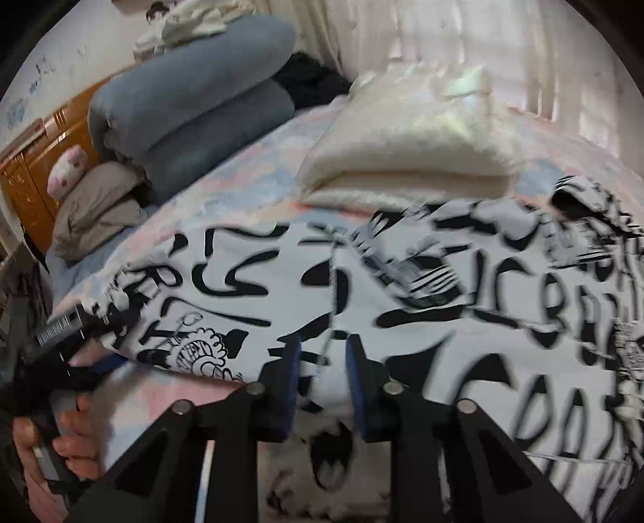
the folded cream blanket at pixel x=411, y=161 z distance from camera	22.8 centimeters
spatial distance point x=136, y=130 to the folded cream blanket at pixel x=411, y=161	54.7 centimeters
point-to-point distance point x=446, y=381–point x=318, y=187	27.0 centimeters
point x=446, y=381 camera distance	13.7 centimeters
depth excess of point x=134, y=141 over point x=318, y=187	5.8 centimeters
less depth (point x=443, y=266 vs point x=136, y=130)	point x=443, y=266
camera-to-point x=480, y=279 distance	18.2 centimeters
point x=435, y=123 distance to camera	19.6 centimeters
